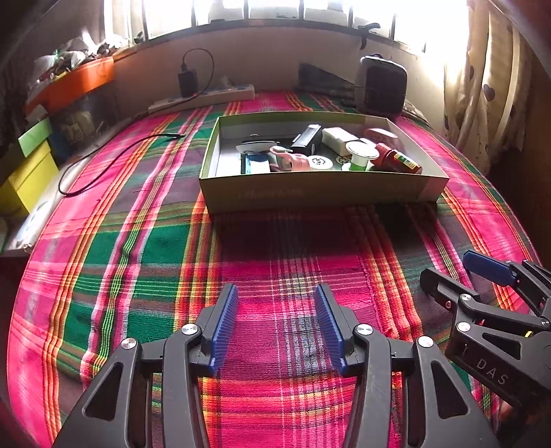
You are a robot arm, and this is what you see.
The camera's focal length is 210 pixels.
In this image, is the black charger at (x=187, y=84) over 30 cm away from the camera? yes
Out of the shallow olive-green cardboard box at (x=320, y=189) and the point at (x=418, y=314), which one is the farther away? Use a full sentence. Of the shallow olive-green cardboard box at (x=320, y=189) and the point at (x=418, y=314), the one with the larger depth is the shallow olive-green cardboard box at (x=320, y=189).
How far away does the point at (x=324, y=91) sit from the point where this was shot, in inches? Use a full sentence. The point at (x=324, y=91) lies at roughly 17.8 in from the camera.
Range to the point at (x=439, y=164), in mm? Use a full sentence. Seen from the camera, the point at (x=439, y=164) lies at a depth of 249 mm.
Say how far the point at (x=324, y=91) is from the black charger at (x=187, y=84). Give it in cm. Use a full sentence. The estimated distance from the black charger at (x=187, y=84) to the point at (x=324, y=91) is 34.1 cm.
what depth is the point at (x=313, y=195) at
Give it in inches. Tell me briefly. The point at (x=313, y=195) is at a depth of 6.5 in.
